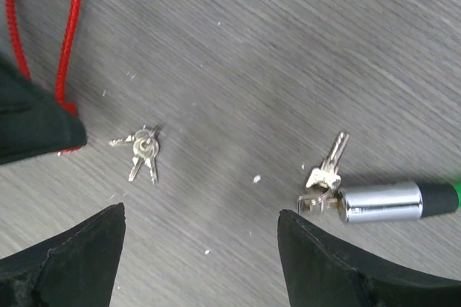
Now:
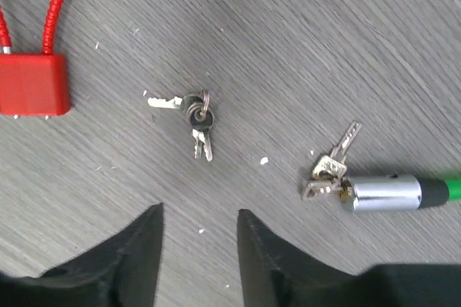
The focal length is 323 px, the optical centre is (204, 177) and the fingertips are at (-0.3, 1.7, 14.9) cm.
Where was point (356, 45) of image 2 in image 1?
[327, 61]
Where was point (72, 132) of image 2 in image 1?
[90, 166]
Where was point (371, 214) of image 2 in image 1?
[378, 227]
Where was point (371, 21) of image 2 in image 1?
[336, 38]
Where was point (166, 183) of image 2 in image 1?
[169, 206]
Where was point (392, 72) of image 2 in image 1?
[369, 81]
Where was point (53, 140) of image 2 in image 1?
[76, 174]
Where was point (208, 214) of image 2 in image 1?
[211, 234]
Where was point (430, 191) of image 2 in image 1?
[432, 196]
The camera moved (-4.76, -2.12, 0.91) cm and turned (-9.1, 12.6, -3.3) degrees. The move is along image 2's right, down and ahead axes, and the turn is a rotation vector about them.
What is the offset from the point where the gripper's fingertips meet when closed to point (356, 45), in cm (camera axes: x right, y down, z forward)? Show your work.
Match in image 1: (327, 61)
Lens distortion: small
Corrected for the turn = (327, 61) rotated by (9.1, -12.6, 3.3) degrees = (264, 14)
Parallax in x = 264 - 356 = -92 px
Pixels from centre = 264 - 204 = 60 px
Depth = (focal length × move right - pixels from centre × move ahead) / parallax = (323 × (-4.76) - 60 × 0.91) / (-92) = (-1537.48 - 54.6) / (-92) = -1592.08 / (-92) = 17.3 cm
Right of the camera ≈ 8.3 cm
Down from the camera ≈ -7.1 cm
Offset = (right, down, depth) - fingertips = (8.3, -7.1, 17.3) - (-0.3, 1.7, 14.9) = (8.6, -8.8, 2.4) cm
Between the fingers? no
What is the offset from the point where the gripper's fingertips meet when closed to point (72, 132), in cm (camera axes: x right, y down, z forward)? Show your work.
Match in image 1: (90, 166)
Lens distortion: small
Corrected for the turn = (90, 166) rotated by (9.1, -12.6, 3.3) degrees = (1, 100)
Parallax in x = 1 - 72 = -71 px
Pixels from centre = 1 - 204 = -203 px
Depth = (focal length × move right - pixels from centre × move ahead) / parallax = (323 × (-4.76) - (-203) × 0.91) / (-71) = (-1537.48 - (-184.73)) / (-71) = -1352.75 / (-71) = 19.1 cm
Right of the camera = (x - centre x) × depth / focal length = (72 - 204) × 19.1 / 323 = -7.8 cm
Down from the camera = (y - centre y) × depth / focal length = (132 - 177) × 19.1 / 323 = -2.7 cm
Offset = (right, down, depth) - fingertips = (-7.8, -2.7, 19.1) - (-0.3, 1.7, 14.9) = (-7.5, -4.4, 4.2) cm
Between the fingers? no
